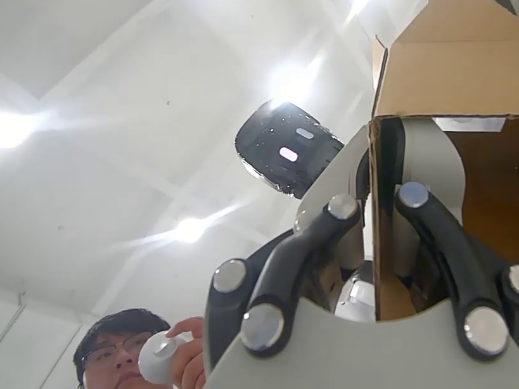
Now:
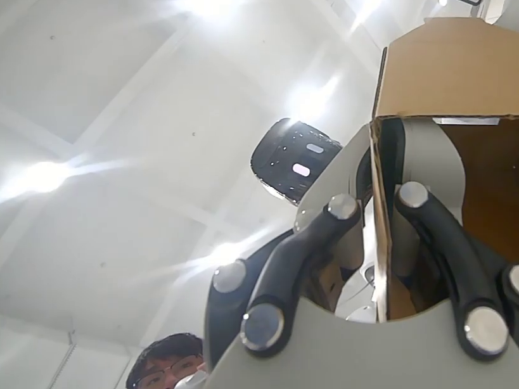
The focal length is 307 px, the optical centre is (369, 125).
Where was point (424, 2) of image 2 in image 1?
[419, 0]
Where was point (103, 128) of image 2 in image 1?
[73, 87]
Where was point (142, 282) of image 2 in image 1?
[100, 251]
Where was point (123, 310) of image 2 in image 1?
[78, 277]
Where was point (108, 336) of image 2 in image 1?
[59, 302]
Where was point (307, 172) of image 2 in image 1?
[294, 156]
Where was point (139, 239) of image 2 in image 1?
[101, 206]
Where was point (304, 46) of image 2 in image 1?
[294, 28]
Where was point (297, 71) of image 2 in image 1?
[284, 53]
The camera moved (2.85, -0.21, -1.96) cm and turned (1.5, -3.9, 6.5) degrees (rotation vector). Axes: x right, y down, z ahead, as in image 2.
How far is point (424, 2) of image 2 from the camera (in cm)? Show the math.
Match in image 1: (419, 0)
Lens distortion: small
Corrected for the turn = (419, 0) rotated by (-1.5, 3.9, -6.5) degrees = (426, 2)
Disparity in x = 426 − 424 = 2 px, too small to triangulate
Estimated depth ≈ 519.2 cm
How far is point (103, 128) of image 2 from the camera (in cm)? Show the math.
Match in image 1: (73, 87)
Lens distortion: too large to triangulate
Estimated depth ≈ 308.3 cm
